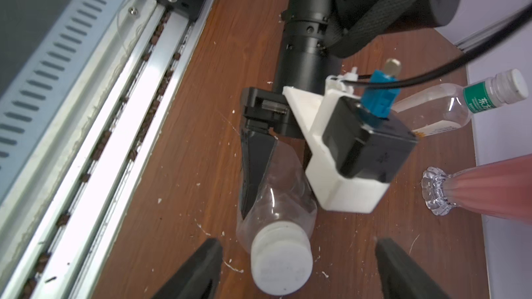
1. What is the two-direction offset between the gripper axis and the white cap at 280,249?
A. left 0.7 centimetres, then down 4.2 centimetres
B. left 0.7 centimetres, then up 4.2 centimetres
A.
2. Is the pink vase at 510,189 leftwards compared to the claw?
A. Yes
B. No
B.
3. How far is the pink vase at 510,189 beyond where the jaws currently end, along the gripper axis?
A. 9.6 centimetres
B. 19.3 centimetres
B.
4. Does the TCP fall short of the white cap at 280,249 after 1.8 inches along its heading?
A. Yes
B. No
B.
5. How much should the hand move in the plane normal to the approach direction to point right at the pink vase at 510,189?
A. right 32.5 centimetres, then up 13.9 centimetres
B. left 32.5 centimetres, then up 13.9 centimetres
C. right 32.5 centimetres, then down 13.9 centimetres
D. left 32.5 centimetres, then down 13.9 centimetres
C.
